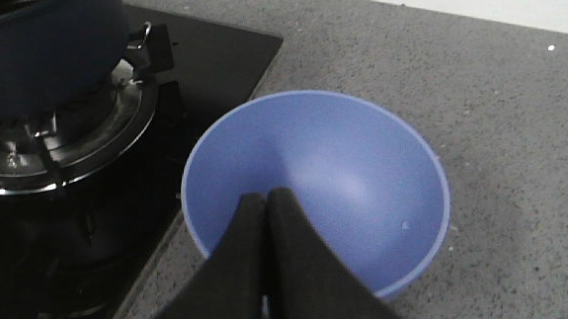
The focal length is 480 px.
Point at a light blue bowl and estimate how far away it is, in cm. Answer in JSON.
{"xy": [366, 179], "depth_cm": 33.3}
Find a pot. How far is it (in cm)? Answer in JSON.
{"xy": [40, 29], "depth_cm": 28.8}
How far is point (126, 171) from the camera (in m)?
0.370
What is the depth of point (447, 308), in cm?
29.1
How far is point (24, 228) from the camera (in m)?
0.335
